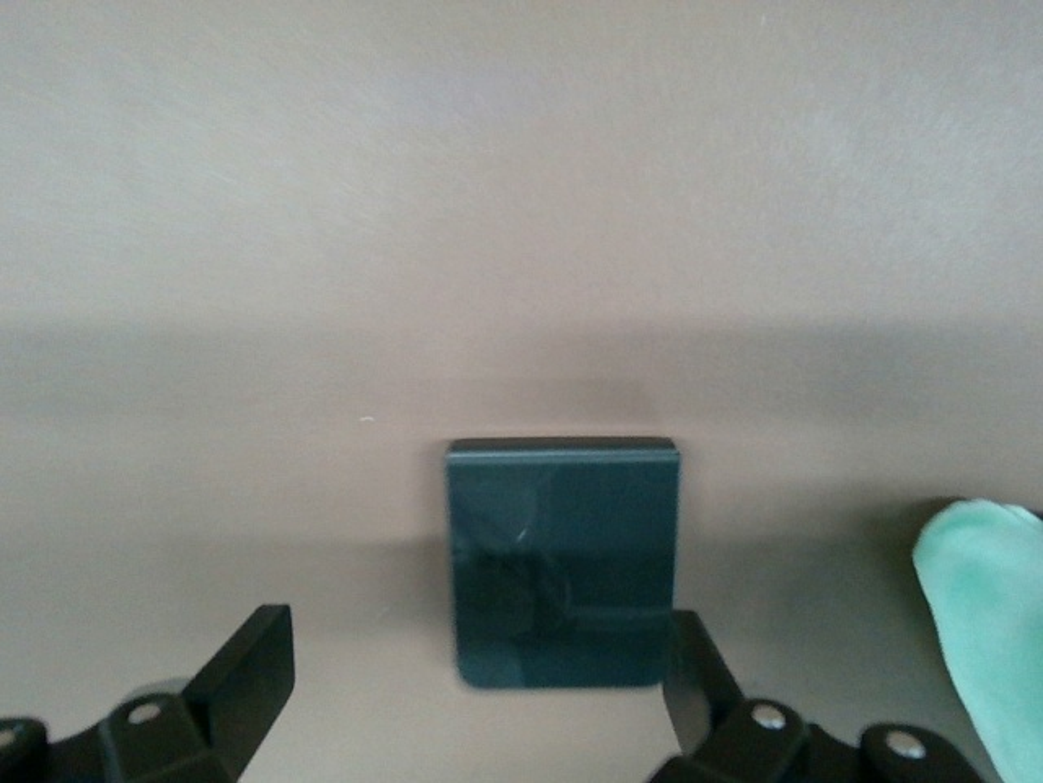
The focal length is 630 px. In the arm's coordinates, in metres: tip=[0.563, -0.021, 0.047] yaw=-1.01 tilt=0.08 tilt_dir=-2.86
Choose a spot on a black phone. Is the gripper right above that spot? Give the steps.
Black phone: pixel (564, 553)
Going straight down, the gripper lands at: (493, 556)
Error right in the image ≈ 0.022 m
Error up in the image ≈ 0.000 m
Image right, in the arm's axes = (cos(yaw), sin(yaw)) = (cos(-1.01), sin(-1.01)) = (0.532, -0.847)
Image up, in the arm's axes = (-sin(yaw), cos(yaw)) = (0.847, 0.532)
Move = error right × image right + error up × image up = 0.022 × (0.532, -0.847) + 0.000 × (0.847, 0.532) = (0.012, -0.019) m
Goal = tip + move = (0.563, -0.021) + (0.012, -0.019) = (0.575, -0.040) m
Length of the move = √(0.012² + (-0.019)²) = 0.022 m
Lined up (within 0.02 m)? 0.022 ≥ 0.02, so no
